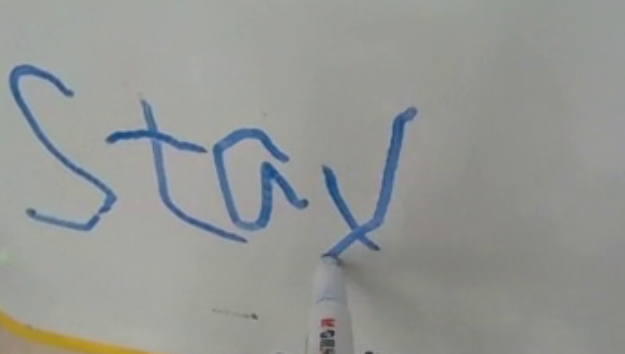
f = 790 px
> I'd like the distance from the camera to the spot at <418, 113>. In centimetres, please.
around 17.8 cm
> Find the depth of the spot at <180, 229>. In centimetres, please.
around 22.2 cm
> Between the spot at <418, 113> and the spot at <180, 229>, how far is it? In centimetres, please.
around 8.0 cm
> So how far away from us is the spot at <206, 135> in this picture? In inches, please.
around 8.0 in
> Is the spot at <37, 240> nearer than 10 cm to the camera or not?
no
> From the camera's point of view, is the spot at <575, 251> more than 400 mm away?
no
